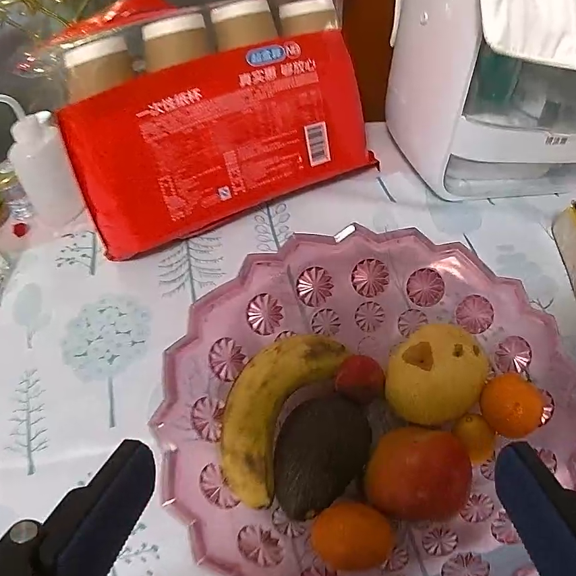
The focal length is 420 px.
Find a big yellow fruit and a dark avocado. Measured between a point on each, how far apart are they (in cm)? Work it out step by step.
Big yellow fruit: at (436, 375), depth: about 25.1 cm
Dark avocado: at (324, 442), depth: about 23.4 cm
Offset across the image: about 7.9 cm
Depth offset = 25.1 - 23.4 = 1.7 cm
Distance = sqrt(offset across the image^2 + depth offset^2) = sqrt(7.9^2 + 1.7^2) = 8.1 cm
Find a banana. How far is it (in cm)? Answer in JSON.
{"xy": [297, 359], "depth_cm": 26.6}
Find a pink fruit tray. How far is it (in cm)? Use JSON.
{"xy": [365, 289], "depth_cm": 31.4}
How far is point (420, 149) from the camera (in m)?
0.40
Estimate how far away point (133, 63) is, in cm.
26.3
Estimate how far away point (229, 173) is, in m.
0.34
